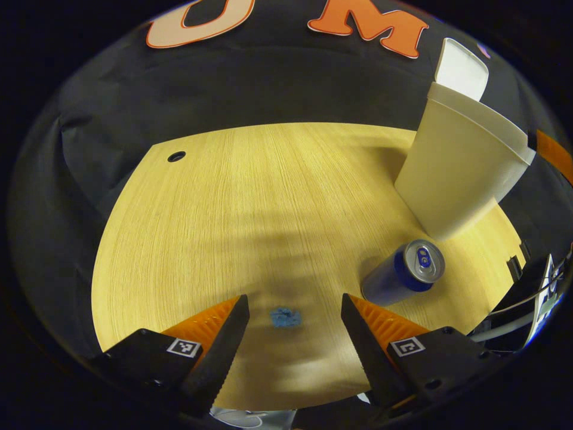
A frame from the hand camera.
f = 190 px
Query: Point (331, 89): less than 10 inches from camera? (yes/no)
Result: No.
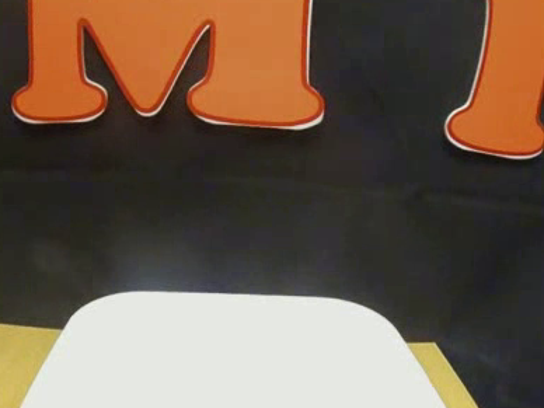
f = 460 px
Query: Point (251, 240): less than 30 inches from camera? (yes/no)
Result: Yes.
